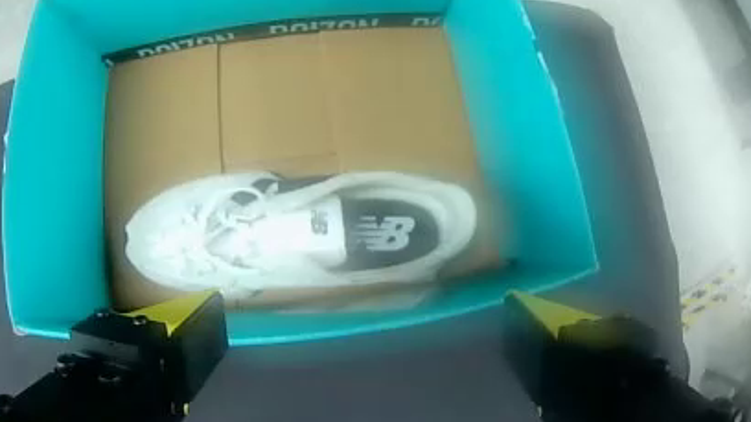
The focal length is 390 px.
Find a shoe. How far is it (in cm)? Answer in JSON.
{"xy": [240, 234], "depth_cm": 25.6}
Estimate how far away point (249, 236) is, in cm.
25.5
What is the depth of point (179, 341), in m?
0.076
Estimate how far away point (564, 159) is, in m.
0.242
